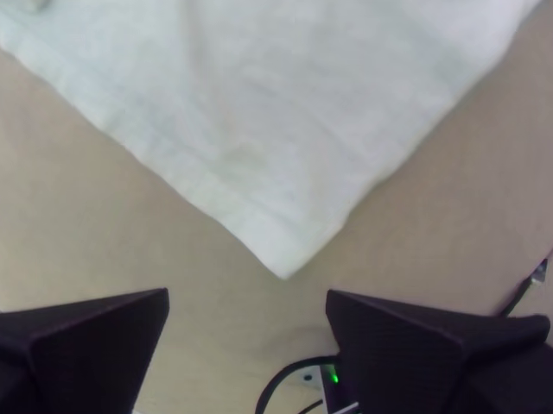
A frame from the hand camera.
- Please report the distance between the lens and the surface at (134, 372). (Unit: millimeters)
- Roughly 76 millimeters.
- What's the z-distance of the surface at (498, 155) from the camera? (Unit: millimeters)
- 166 millimeters.
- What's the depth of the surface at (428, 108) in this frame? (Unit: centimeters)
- It's about 15.3 centimeters away.
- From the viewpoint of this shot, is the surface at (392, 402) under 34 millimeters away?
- no
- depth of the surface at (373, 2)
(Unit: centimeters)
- Maybe 12.7 centimeters.
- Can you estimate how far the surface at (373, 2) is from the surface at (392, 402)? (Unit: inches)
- I'd say 6.9 inches.
